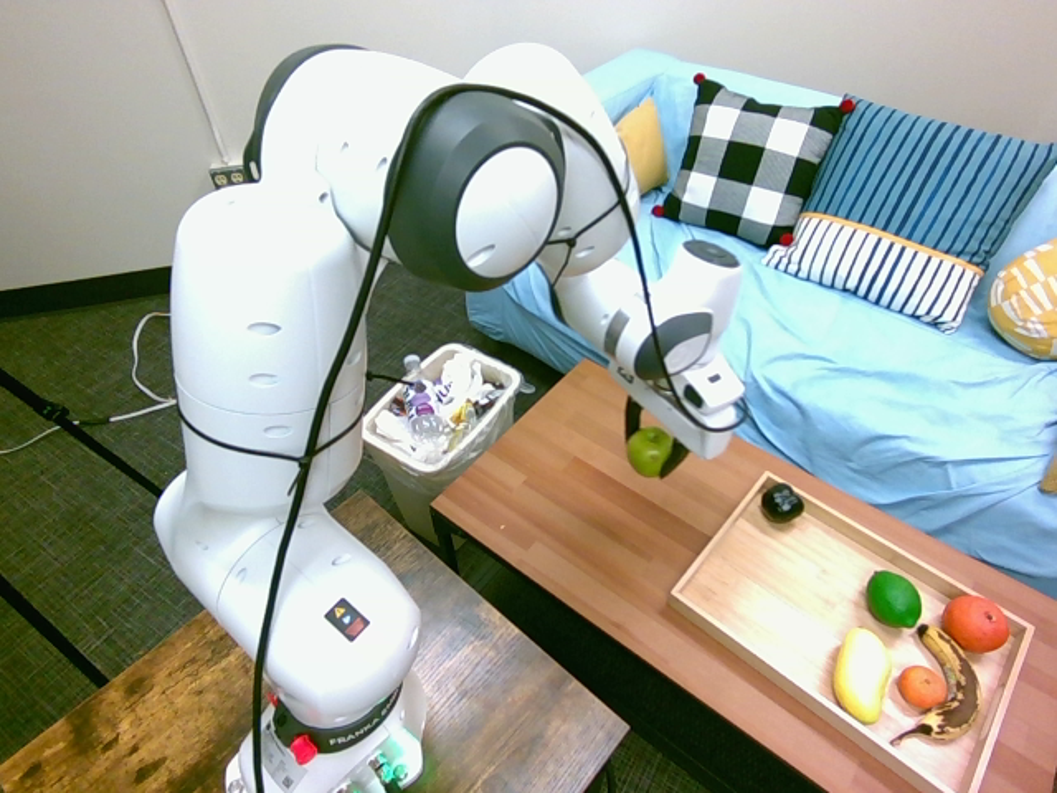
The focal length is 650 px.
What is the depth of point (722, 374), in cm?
78.5
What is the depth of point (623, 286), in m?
0.703
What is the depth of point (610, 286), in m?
0.708
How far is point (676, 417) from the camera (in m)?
0.842
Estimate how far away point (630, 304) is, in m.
0.688
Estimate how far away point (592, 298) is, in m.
0.716
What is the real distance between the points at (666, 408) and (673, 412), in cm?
1.2
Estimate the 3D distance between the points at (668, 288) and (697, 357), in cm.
8.6
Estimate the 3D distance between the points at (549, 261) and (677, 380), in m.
0.321
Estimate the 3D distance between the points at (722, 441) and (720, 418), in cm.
3.6
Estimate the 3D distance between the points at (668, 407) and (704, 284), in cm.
20.6
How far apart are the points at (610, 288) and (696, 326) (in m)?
0.100
